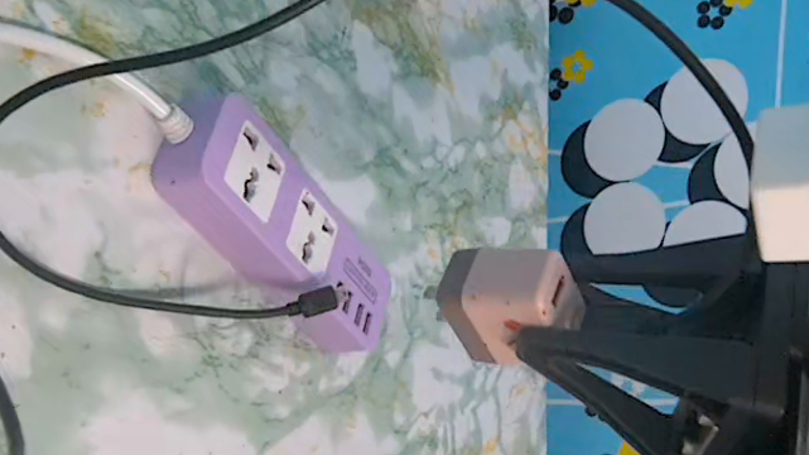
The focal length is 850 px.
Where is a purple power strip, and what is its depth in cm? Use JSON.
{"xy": [232, 182], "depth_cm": 37.8}
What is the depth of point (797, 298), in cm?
27.0
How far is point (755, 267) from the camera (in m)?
0.281
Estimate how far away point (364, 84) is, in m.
0.533
